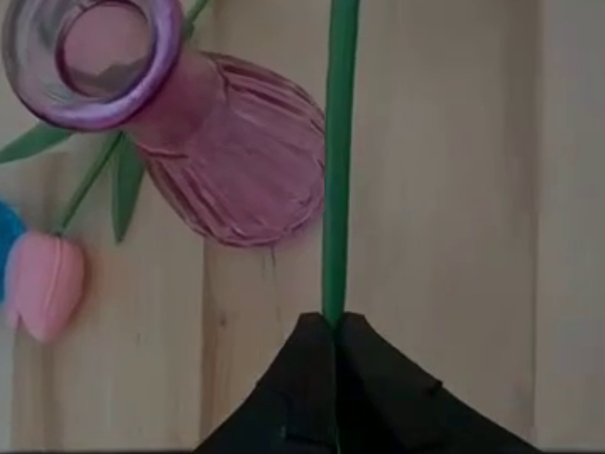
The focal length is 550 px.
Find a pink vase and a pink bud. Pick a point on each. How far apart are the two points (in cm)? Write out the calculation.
Pink vase: pixel (79, 17), depth: about 10.2 cm
Pink bud: pixel (46, 263), depth: about 23.3 cm
Offset across the image: about 8.1 cm
Depth offset = 23.3 - 10.2 = 13.1 cm
Total distance = sqrt(offset across the image^2 + depth offset^2) = sqrt(8.1^2 + 13.1^2) = 15.4 cm
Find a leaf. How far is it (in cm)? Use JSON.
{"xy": [21, 152], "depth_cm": 24.6}
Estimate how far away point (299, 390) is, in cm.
7.3
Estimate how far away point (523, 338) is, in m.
0.220
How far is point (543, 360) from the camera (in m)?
0.219
